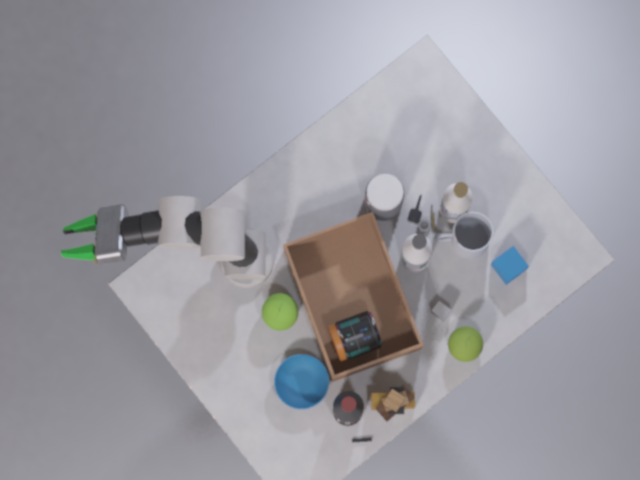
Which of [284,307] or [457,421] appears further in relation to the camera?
[457,421]

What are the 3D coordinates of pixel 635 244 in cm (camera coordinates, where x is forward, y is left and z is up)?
(498.8, -81.6, -1.2)

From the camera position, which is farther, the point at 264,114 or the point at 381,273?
the point at 264,114

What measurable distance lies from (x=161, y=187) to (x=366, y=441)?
123.7cm

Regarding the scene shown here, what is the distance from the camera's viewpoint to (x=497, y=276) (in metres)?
4.096

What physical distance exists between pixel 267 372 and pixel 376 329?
0.256 meters

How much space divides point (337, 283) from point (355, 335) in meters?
0.151

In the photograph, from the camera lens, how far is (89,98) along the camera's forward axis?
16.585 ft

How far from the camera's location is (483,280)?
4.094 metres

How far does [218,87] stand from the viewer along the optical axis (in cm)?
505.8

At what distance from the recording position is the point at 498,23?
16.676 feet

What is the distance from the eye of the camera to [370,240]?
4.106m

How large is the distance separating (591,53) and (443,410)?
3.339 ft

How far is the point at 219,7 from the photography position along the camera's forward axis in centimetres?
509.3

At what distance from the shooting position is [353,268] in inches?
161.29

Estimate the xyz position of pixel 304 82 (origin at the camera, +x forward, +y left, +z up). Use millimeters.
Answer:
(5060, 41, 413)

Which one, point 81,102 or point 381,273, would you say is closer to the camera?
point 381,273
